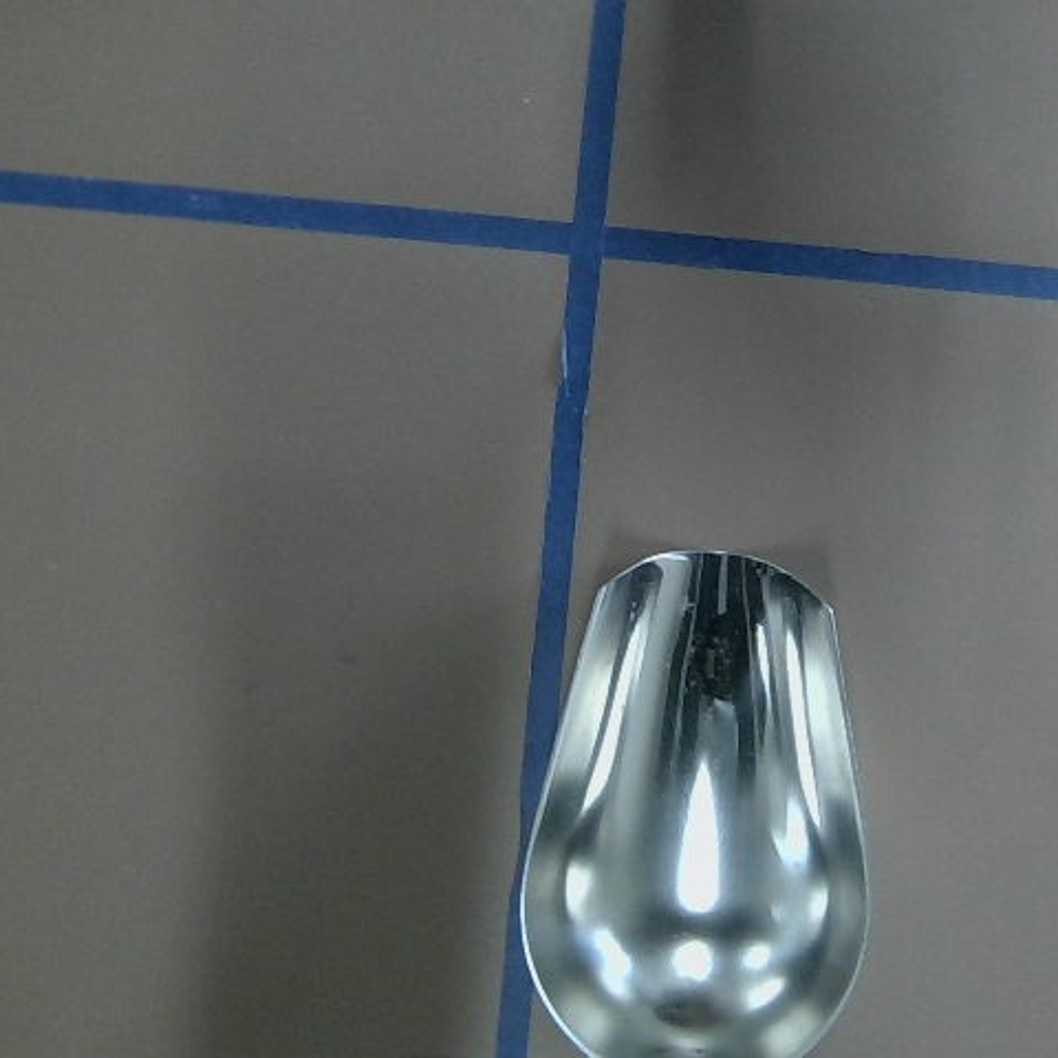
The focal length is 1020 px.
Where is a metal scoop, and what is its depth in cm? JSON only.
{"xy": [695, 904], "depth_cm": 30.1}
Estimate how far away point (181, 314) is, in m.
0.319
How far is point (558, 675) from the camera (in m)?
0.323
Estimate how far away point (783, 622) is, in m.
0.311
